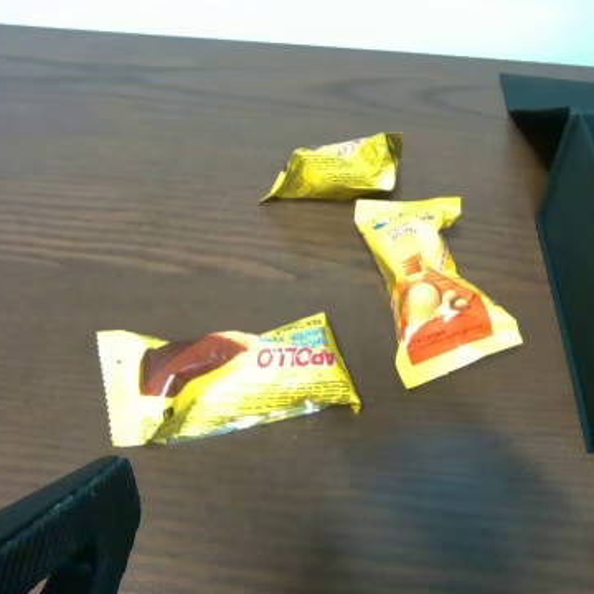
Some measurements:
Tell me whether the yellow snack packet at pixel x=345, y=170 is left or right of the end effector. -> left
